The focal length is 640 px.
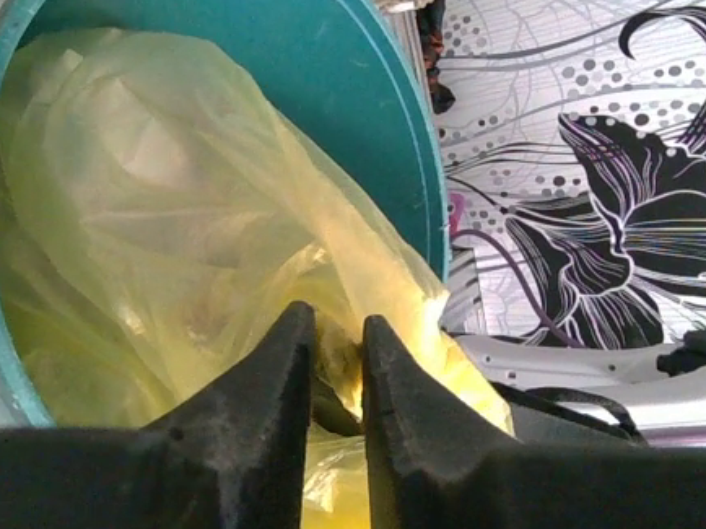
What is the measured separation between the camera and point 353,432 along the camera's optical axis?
0.149 meters

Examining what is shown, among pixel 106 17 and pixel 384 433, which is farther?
pixel 106 17

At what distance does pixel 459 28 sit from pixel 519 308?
41.6cm

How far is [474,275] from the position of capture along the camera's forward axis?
970 mm

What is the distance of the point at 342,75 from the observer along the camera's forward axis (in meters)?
0.338

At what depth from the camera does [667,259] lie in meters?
0.801

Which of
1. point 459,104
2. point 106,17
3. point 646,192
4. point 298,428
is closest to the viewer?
point 298,428

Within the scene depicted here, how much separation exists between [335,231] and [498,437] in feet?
0.293

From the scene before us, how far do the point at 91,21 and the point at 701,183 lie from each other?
71.6cm

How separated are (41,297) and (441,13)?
760mm

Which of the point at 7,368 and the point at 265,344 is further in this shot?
the point at 7,368

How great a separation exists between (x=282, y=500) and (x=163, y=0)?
0.267 metres

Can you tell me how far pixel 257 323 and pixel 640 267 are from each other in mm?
775

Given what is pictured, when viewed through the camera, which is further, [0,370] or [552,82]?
[552,82]

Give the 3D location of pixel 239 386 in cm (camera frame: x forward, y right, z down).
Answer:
(9.5, -1.7, 1.8)

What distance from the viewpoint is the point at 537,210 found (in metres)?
0.891

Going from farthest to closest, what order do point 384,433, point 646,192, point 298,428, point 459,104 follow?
point 459,104
point 646,192
point 298,428
point 384,433

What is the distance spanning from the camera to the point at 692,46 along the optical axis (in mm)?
725

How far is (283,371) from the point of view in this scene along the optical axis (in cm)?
10.2

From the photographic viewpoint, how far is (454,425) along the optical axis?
82 mm

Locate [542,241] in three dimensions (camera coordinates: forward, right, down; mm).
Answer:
(898, 269, -33)

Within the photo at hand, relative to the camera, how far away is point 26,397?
164 mm

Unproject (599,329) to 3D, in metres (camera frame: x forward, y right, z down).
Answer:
(0.879, 0.342, 0.090)
